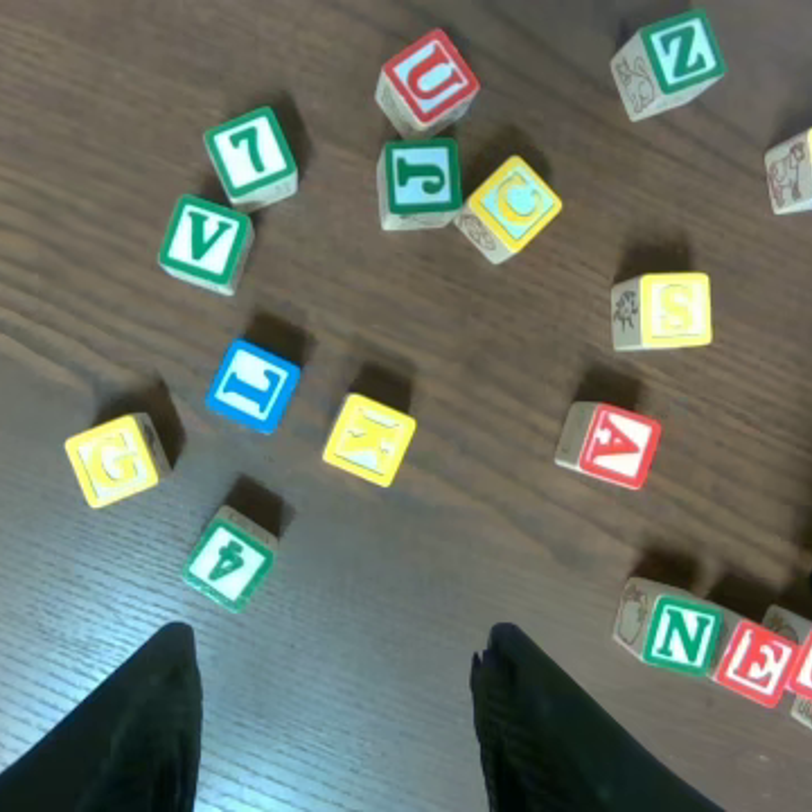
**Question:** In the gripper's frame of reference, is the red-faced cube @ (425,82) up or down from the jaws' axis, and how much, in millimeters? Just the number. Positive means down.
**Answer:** -60

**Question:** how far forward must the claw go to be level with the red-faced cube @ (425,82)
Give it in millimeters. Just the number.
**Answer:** 254

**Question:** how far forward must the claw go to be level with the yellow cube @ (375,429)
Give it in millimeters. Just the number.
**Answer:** 194

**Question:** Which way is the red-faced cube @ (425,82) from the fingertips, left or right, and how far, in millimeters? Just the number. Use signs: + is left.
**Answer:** -38

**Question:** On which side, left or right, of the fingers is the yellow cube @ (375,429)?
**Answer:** right

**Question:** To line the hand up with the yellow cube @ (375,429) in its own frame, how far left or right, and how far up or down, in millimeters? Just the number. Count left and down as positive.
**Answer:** -18, 68

